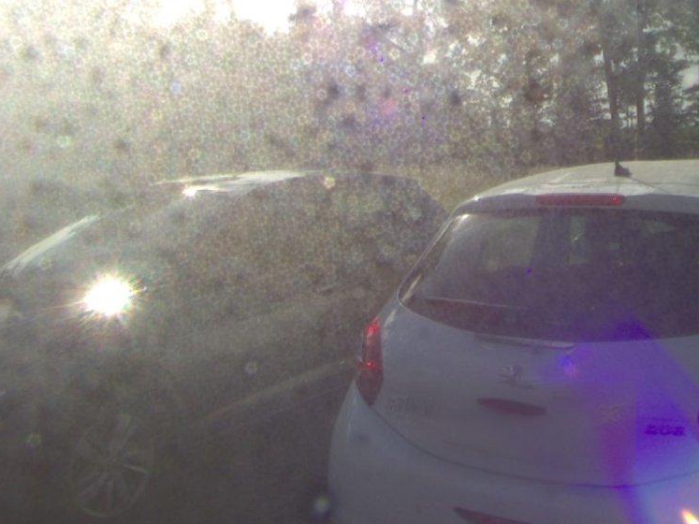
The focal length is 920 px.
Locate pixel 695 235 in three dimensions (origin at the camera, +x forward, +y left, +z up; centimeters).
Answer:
(268, -104, 7)

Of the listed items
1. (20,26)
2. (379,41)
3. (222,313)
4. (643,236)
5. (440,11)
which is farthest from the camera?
(379,41)

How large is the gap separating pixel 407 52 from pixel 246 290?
5961cm

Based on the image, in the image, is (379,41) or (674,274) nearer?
(674,274)

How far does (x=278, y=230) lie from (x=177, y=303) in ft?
7.97

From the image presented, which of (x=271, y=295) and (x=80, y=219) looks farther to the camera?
(x=80, y=219)

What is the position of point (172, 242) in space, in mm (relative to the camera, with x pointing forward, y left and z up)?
(6124, 1122, 128)

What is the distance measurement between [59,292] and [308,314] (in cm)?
120

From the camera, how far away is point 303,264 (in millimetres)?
5006

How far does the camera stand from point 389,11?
192 ft

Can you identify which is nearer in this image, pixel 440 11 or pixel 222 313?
pixel 222 313

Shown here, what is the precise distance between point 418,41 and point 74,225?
51351 millimetres

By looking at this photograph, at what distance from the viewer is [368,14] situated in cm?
6099

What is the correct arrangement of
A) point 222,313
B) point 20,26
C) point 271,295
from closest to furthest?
1. point 222,313
2. point 271,295
3. point 20,26

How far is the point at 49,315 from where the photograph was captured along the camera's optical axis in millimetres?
4109

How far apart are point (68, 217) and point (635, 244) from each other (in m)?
3.74

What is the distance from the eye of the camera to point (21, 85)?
21.2 m

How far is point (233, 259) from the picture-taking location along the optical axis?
14.9 feet

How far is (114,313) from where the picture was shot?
421cm

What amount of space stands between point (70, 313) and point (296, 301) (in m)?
1.11

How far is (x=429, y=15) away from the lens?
5542 cm

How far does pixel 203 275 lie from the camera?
4.51 m

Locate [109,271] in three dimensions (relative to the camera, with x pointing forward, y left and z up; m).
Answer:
(4.71, 1.16, -0.04)
